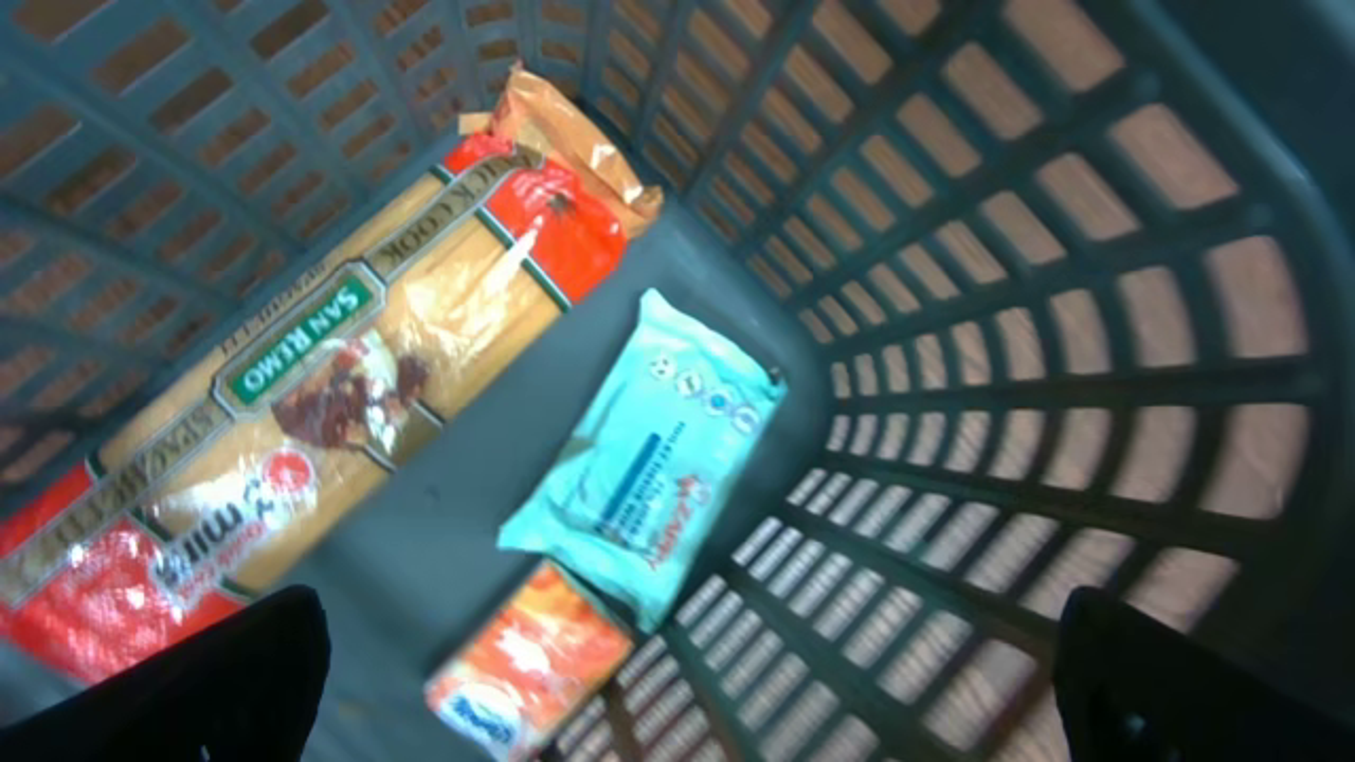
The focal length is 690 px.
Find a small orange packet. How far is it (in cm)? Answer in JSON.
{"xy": [504, 691], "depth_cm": 28.8}
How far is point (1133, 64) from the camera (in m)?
0.136
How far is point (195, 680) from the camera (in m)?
0.064
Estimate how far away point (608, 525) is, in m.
0.308
